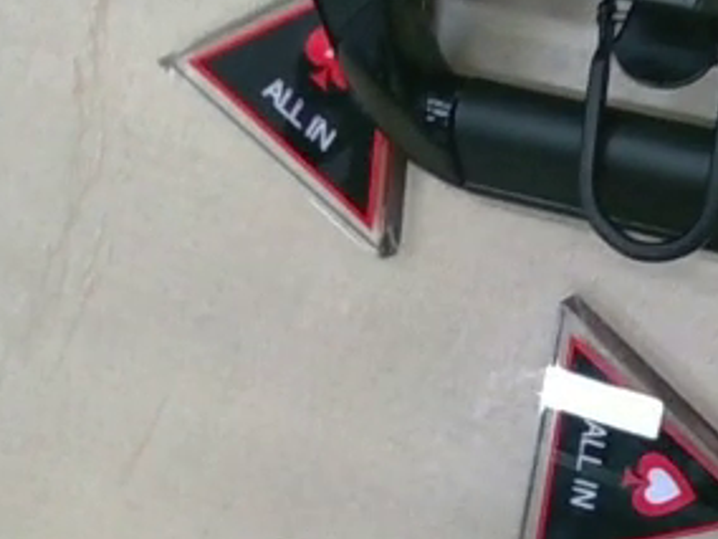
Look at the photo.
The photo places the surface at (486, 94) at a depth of 8.5in.
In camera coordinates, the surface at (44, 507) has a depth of 13.1in.
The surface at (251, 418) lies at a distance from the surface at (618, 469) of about 3.9in.
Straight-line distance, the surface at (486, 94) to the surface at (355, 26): 1.1in.
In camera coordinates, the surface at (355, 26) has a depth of 8.4in.
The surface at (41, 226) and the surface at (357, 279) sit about 3.7in from each other.
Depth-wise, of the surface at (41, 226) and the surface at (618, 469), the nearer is the surface at (618, 469).
